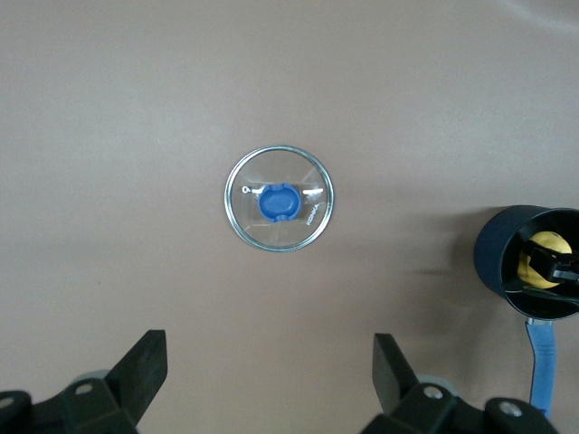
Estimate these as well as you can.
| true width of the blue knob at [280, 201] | 6.0 centimetres |
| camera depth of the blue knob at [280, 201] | 50.7 centimetres |
